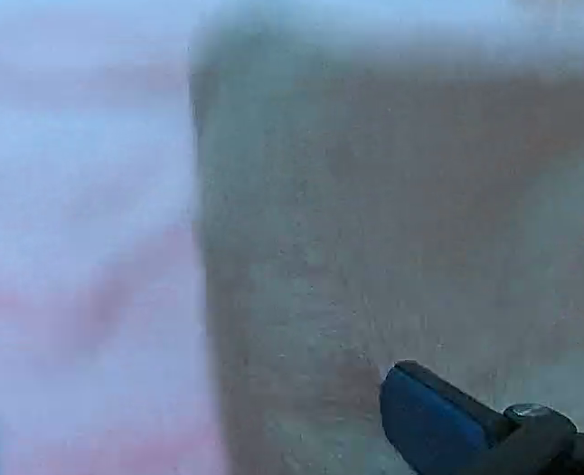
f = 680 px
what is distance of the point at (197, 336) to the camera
200 millimetres
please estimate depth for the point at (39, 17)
374 millimetres
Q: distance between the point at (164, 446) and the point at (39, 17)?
304 millimetres
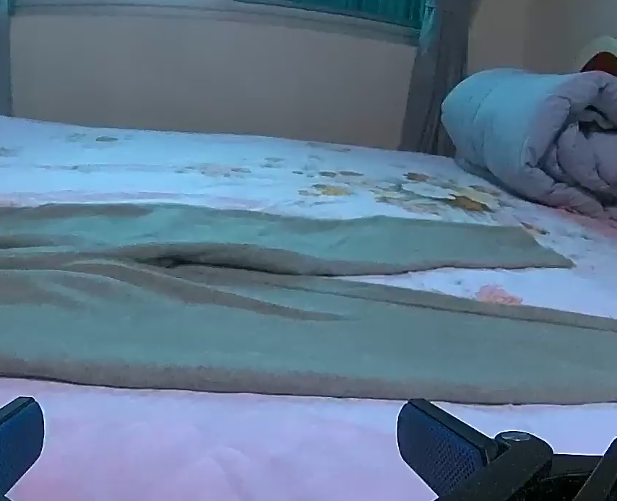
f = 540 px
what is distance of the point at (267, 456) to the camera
288 millimetres
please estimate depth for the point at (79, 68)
1738 millimetres
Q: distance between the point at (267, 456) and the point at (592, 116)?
1195 millimetres
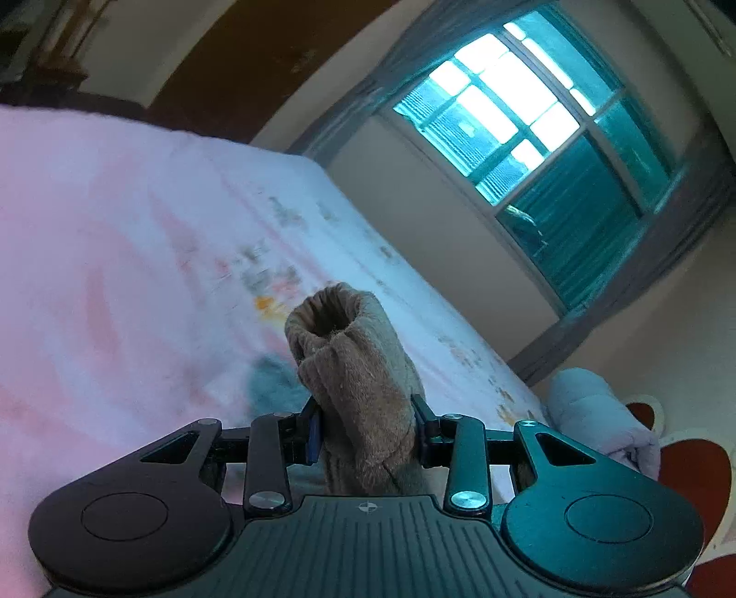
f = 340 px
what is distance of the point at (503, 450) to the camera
95 millimetres
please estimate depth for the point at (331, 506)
60 millimetres
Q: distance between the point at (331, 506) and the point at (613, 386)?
2251 millimetres
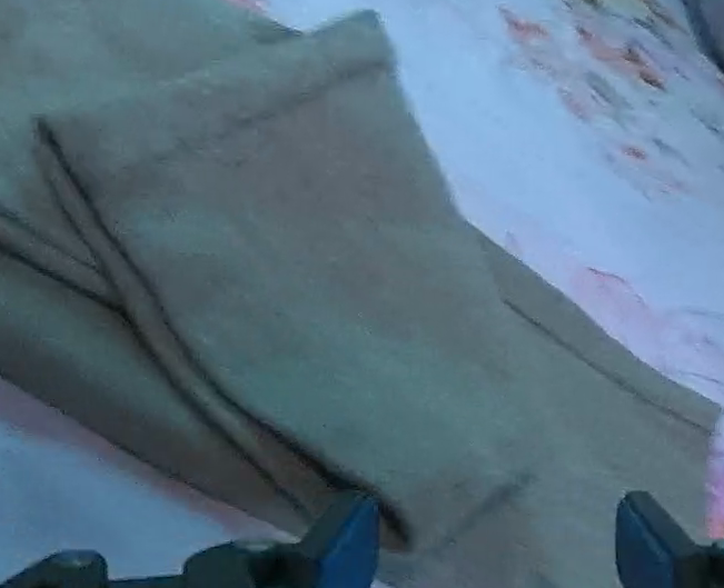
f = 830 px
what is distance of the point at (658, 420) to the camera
269 millimetres
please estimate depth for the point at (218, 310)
193 millimetres
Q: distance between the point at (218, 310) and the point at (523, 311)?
110 millimetres
